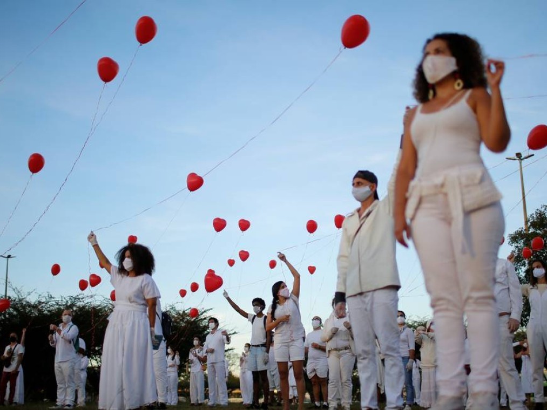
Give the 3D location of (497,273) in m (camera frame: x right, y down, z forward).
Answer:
(3.19, 0.98, 9.08)

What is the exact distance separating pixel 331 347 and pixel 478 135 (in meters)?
10.5

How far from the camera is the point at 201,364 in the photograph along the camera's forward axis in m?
23.4

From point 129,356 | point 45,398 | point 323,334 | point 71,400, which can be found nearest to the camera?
point 129,356

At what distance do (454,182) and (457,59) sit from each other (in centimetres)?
89

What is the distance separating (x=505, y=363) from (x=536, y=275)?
8.03 feet

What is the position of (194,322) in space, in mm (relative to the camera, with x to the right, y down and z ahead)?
(-5331, 7983, 43179)

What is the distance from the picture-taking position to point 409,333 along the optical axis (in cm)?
1627

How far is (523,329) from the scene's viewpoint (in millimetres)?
43084

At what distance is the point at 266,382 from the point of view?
50.8 ft

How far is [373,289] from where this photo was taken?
20.0 feet

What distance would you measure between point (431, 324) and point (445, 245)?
41.0ft

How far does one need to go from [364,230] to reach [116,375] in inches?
154

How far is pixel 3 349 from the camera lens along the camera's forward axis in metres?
34.6

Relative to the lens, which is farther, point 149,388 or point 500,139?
point 149,388

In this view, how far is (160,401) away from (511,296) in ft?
29.7

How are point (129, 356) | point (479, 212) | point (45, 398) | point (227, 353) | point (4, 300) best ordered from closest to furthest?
point (479, 212)
point (129, 356)
point (4, 300)
point (45, 398)
point (227, 353)

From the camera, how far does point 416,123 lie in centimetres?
379

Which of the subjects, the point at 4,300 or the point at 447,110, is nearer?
the point at 447,110

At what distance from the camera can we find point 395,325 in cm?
612

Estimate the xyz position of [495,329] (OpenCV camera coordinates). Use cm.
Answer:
(120, 67, 343)

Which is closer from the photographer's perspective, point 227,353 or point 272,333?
point 272,333

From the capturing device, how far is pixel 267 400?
15.2 metres
